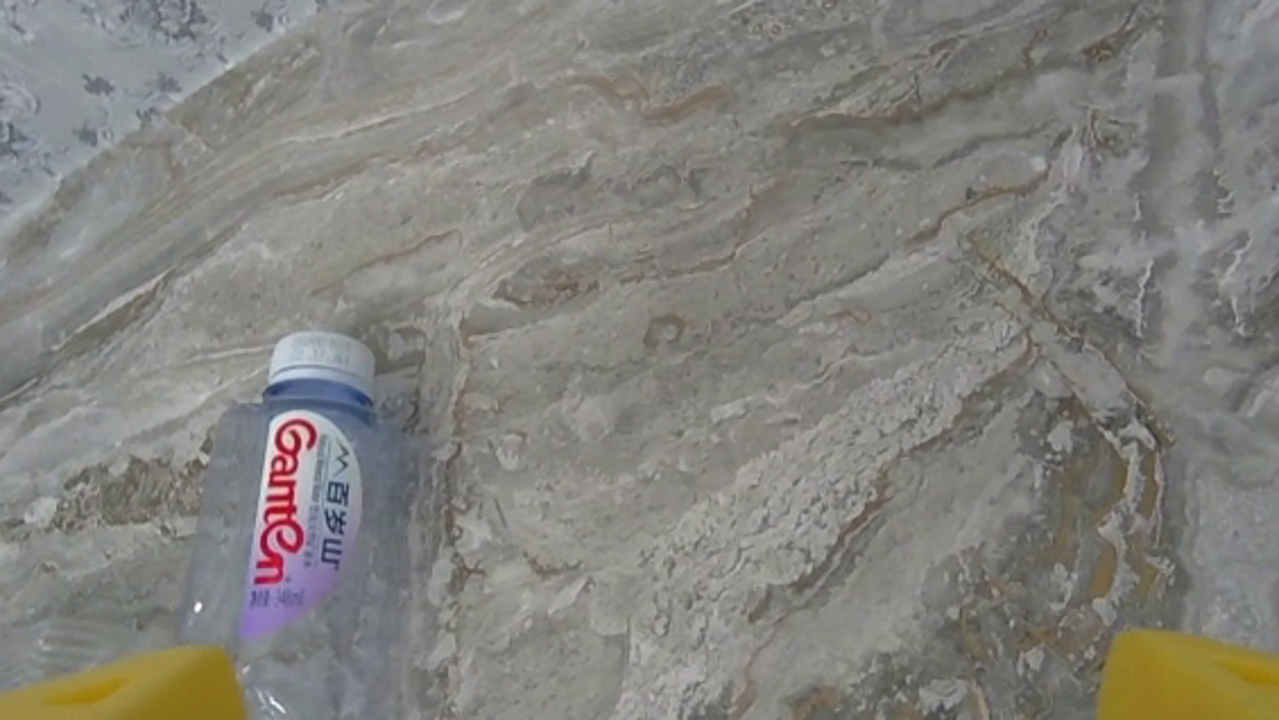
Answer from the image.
Would you say the purple-red label is wider than 1 centimeter? True or false?
True.

